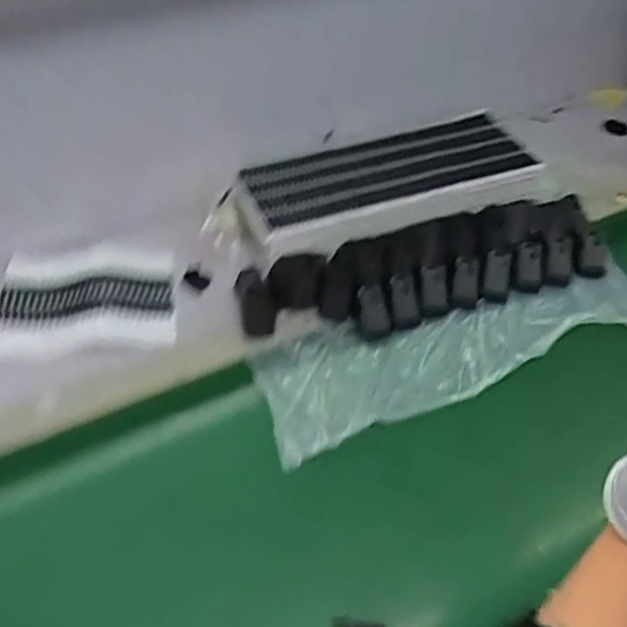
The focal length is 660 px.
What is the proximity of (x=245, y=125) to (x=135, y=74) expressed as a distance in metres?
0.273

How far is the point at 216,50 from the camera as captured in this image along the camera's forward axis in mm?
1369

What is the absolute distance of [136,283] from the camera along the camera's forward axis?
0.881 meters

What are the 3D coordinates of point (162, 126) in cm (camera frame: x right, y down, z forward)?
(-35.4, -43.8, 154.1)

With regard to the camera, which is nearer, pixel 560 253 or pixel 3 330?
pixel 3 330

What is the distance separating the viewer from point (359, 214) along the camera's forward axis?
36.59 inches

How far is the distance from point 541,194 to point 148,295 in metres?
0.622

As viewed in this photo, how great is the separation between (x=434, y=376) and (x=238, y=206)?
36.2 centimetres

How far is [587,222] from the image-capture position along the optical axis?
1000mm

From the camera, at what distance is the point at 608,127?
1.231 meters

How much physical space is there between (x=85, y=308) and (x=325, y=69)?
803 millimetres

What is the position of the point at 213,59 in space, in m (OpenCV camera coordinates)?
(-0.211, -0.538, 1.392)

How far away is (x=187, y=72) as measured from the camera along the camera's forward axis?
1.427 metres

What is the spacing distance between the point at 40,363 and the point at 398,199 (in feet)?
1.730

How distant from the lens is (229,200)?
92.4 centimetres

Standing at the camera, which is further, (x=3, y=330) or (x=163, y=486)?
(x=3, y=330)

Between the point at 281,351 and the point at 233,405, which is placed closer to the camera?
the point at 233,405

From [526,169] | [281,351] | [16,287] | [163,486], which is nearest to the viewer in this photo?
[163,486]

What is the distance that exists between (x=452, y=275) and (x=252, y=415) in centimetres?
35.0

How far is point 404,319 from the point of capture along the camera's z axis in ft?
2.824

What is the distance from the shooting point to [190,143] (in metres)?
1.611

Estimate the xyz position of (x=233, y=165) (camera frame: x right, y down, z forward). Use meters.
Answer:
(-0.206, -0.378, 1.687)

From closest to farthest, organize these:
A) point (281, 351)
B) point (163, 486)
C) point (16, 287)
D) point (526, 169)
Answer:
1. point (163, 486)
2. point (281, 351)
3. point (16, 287)
4. point (526, 169)
